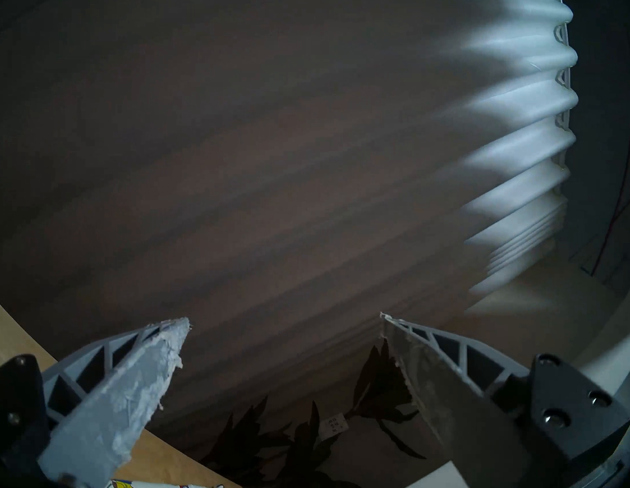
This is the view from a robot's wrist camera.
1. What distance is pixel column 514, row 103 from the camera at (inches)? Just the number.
42.9
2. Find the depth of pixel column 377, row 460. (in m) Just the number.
1.063
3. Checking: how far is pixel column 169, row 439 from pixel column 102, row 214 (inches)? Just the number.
46.4
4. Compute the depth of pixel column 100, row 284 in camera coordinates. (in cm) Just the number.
73.8
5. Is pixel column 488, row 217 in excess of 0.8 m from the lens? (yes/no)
Yes.
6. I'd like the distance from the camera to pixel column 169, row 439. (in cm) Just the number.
118.6
